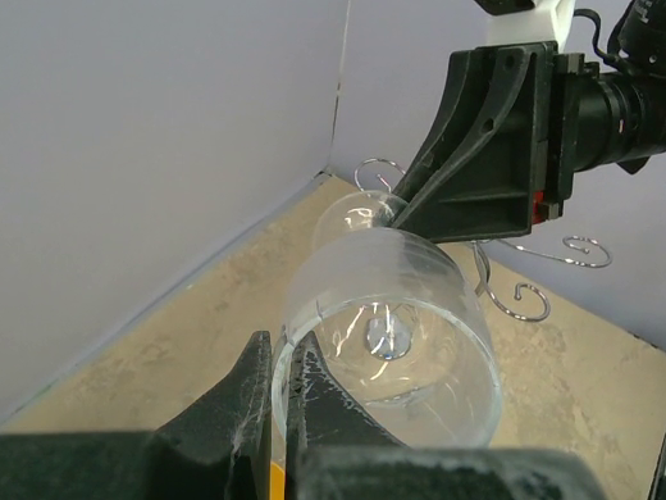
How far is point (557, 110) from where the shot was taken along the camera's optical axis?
0.869 ft

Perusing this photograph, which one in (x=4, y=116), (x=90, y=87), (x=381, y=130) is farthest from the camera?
(x=381, y=130)

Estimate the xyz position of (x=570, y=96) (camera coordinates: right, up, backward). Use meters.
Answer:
(0.122, 0.079, -0.260)

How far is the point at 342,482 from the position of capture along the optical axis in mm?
31

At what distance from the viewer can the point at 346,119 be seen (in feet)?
3.324

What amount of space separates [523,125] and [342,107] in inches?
30.33

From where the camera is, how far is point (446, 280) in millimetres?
170

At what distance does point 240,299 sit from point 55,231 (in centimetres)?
30.6

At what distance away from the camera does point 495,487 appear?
0.103 feet

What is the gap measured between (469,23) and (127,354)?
71.2cm

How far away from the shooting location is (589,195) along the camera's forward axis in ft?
2.633

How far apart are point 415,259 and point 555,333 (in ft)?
2.462

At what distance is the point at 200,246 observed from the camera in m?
0.836

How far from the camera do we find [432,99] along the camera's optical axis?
877mm

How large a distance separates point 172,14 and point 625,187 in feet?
2.240

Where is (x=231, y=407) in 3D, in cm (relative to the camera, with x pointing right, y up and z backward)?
(-1.8, -2.8, -8.8)

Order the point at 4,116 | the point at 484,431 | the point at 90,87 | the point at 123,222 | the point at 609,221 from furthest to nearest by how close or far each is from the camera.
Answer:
1. the point at 609,221
2. the point at 123,222
3. the point at 90,87
4. the point at 4,116
5. the point at 484,431

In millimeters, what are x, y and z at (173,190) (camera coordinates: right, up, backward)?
(-232, 86, -716)

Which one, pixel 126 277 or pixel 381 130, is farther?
pixel 381 130

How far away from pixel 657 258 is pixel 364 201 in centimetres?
70.3

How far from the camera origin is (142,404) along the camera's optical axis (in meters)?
0.659

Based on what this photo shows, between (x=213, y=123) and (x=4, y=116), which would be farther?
(x=213, y=123)
